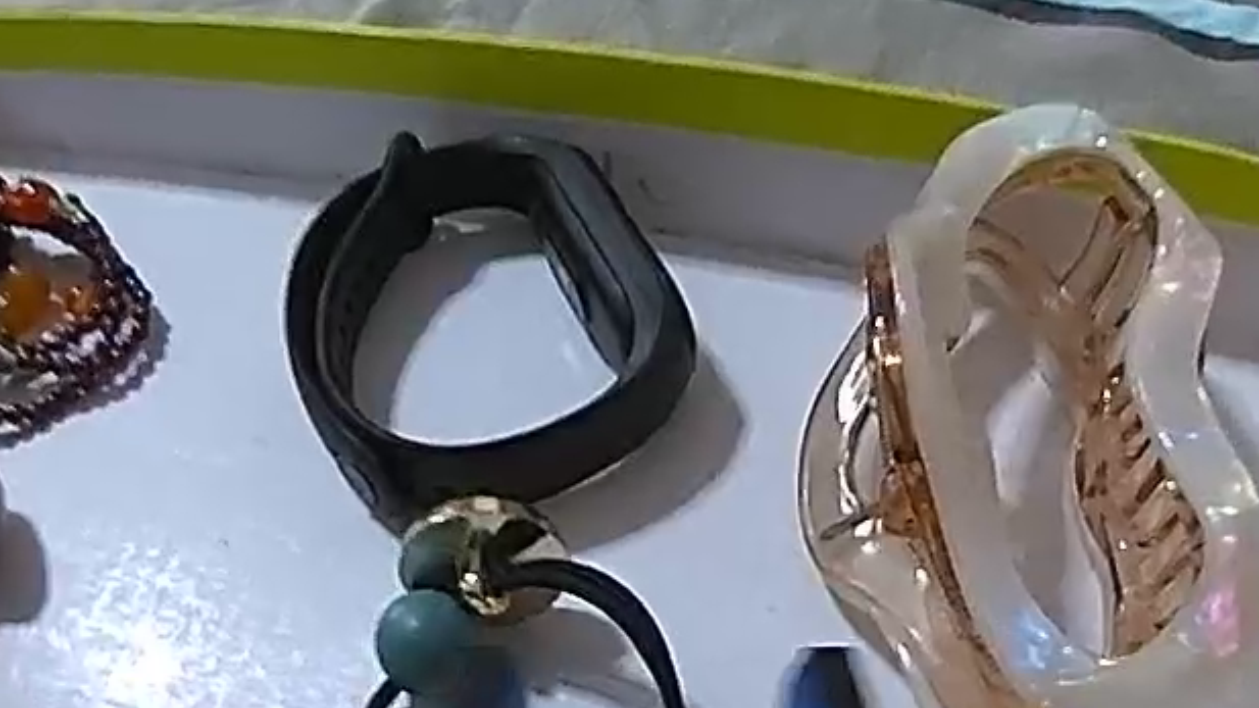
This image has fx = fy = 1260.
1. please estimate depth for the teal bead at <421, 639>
14.5 centimetres
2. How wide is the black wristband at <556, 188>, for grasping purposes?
5.4 centimetres
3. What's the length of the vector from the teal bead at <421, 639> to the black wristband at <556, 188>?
7.4 centimetres
